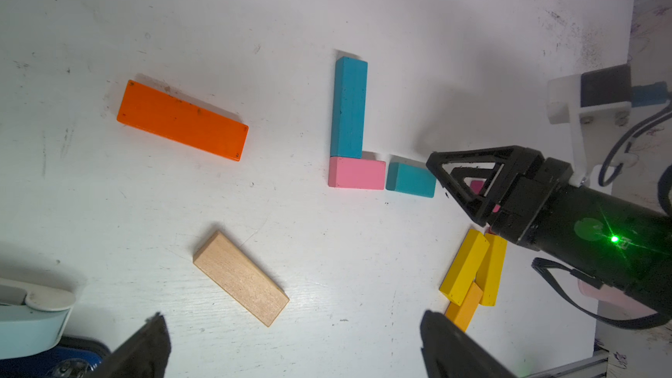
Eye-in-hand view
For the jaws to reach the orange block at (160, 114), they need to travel 0.10 m left, 0.04 m up and 0.13 m forward.
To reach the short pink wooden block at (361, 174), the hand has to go right.
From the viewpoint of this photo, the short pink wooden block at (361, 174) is 0.26 m away.
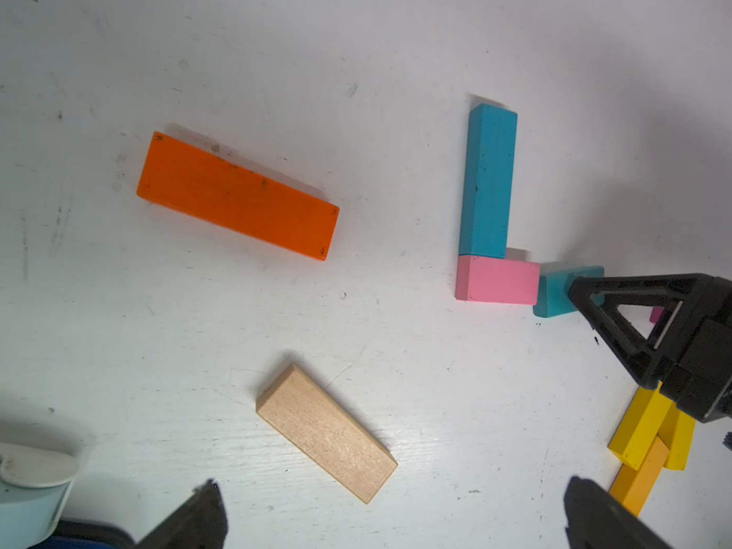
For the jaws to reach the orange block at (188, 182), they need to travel 0.10 m left, 0.06 m up and 0.11 m forward.
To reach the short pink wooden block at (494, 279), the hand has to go right.
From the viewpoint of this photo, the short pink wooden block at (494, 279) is 0.23 m away.
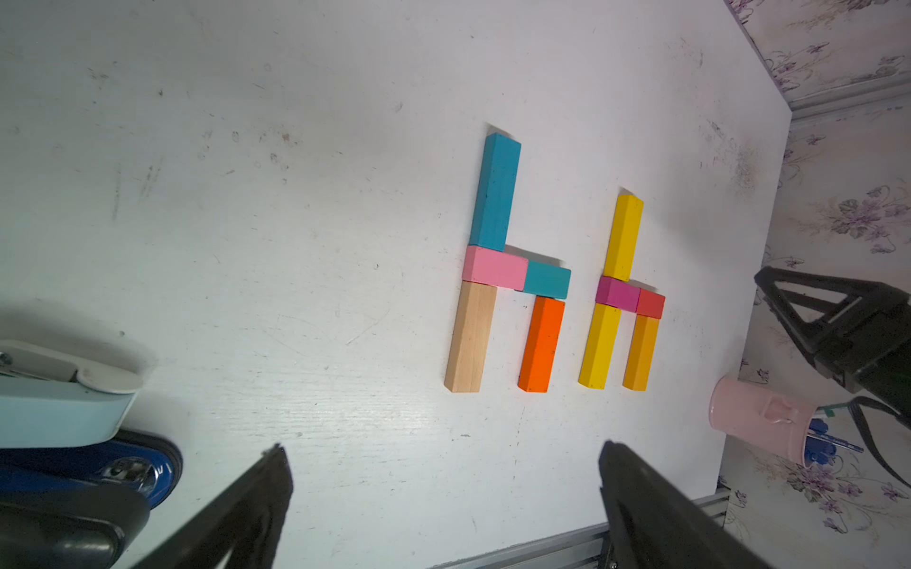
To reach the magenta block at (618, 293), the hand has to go right.
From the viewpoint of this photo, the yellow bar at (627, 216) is 0.36 m away.
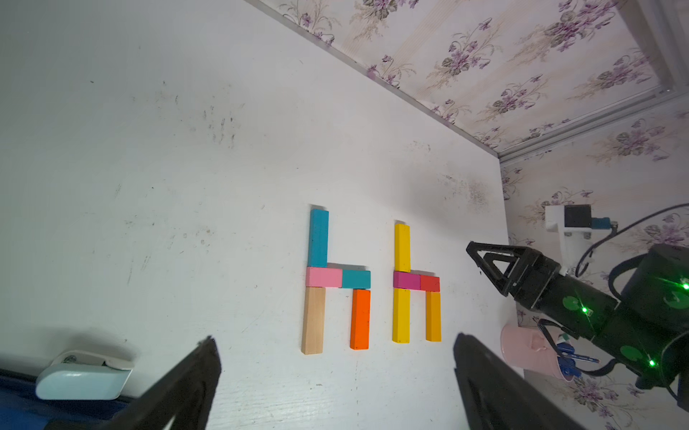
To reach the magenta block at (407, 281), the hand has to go right.
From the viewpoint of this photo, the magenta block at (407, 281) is 0.47 m away.
